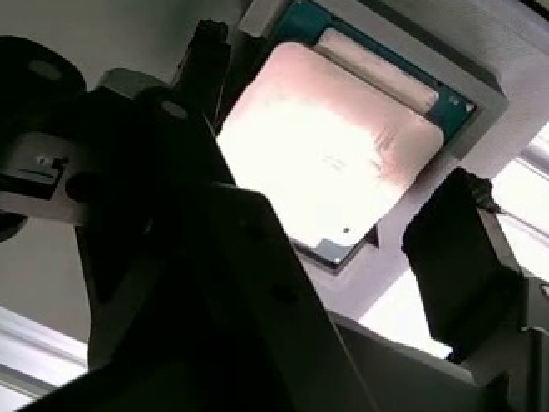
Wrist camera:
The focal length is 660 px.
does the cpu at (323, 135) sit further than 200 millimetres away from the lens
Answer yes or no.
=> No.
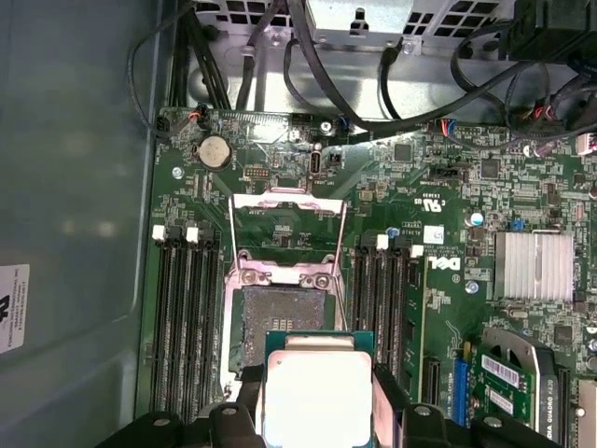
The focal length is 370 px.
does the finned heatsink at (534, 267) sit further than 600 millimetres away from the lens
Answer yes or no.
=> No.
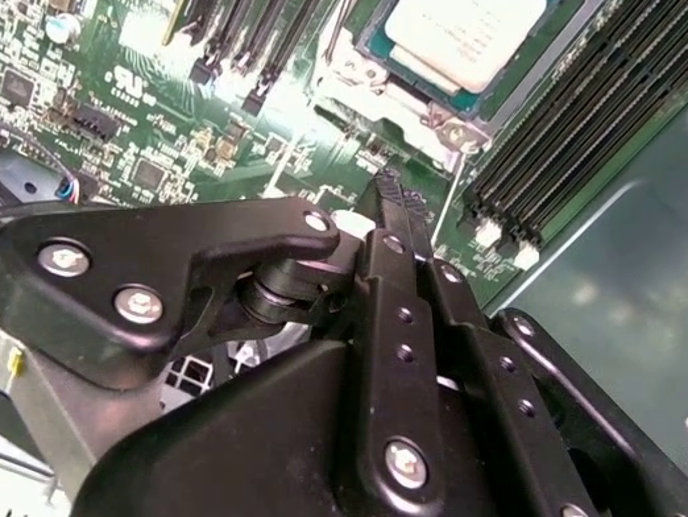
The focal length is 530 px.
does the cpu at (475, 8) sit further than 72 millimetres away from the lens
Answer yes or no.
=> Yes.
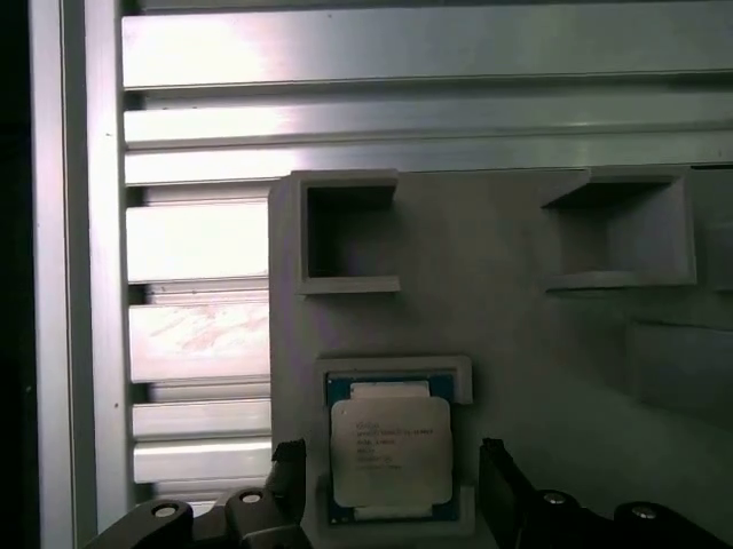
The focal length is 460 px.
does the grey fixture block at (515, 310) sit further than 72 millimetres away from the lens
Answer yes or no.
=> Yes.
